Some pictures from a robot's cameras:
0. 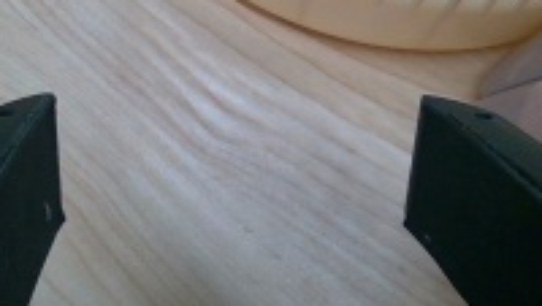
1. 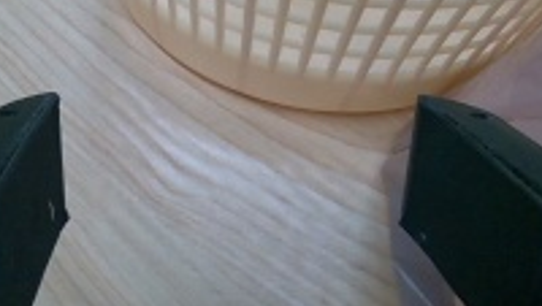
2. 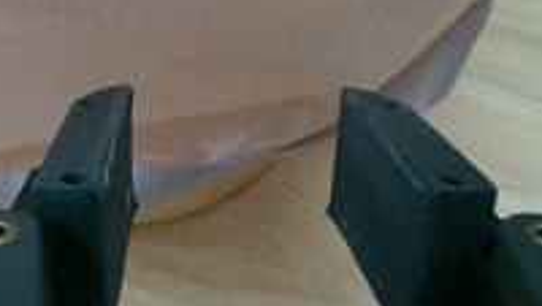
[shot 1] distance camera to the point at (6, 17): 0.23 metres.
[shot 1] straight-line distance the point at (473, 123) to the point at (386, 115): 0.13 metres.
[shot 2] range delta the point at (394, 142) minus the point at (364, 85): -0.08 metres.
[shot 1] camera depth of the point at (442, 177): 0.10 metres.
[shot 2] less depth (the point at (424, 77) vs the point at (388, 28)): The point at (388, 28).
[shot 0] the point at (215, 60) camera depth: 0.18 metres.
